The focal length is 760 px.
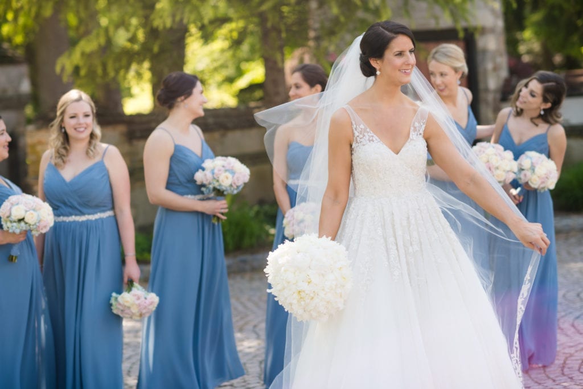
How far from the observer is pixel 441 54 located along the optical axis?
235 inches

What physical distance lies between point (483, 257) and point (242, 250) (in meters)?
6.68

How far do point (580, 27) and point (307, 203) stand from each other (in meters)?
14.8

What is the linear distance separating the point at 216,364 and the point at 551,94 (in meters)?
3.36

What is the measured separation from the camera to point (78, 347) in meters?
5.15

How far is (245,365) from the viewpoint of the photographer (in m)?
6.34

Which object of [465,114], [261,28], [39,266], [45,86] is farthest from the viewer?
[45,86]

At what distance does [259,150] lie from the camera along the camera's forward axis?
44.6 ft

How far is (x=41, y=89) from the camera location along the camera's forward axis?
552 inches

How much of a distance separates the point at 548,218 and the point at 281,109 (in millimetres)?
2593

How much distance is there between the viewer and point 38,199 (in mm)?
4844

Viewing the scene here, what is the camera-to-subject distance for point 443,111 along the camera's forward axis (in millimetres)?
4418

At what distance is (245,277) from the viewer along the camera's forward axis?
1025cm

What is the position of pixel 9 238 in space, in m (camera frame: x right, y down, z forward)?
(-1.80, 0.28, 4.86)

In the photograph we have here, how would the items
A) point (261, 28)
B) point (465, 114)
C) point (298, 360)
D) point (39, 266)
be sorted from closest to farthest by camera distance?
1. point (298, 360)
2. point (39, 266)
3. point (465, 114)
4. point (261, 28)

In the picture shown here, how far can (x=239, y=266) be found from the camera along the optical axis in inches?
416

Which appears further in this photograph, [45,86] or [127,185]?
[45,86]

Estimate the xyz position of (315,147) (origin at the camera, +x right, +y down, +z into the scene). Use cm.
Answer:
(14, -27, 437)

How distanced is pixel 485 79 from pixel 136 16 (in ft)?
26.0

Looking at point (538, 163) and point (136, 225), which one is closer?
point (538, 163)

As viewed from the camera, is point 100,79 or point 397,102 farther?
point 100,79

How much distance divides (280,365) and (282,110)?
1.88 m

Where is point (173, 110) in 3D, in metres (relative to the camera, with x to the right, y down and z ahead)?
(-0.88, -0.63, 5.71)
